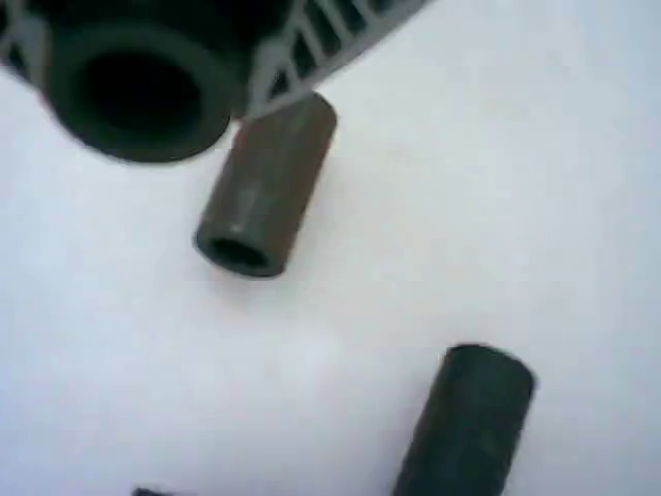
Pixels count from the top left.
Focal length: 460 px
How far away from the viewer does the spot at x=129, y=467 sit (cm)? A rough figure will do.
27cm.
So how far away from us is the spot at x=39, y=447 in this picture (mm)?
272mm.
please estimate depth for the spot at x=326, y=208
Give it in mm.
217mm.
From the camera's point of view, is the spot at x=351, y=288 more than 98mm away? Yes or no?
Yes.
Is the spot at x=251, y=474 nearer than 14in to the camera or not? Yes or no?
Yes.
